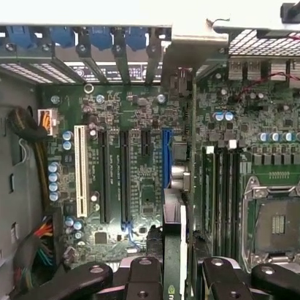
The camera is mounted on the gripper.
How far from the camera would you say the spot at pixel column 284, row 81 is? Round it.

I'd say 26 centimetres.

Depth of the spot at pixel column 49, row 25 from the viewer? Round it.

About 13 centimetres.

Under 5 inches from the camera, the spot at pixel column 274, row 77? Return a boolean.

False

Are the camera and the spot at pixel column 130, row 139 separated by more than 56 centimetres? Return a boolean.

False

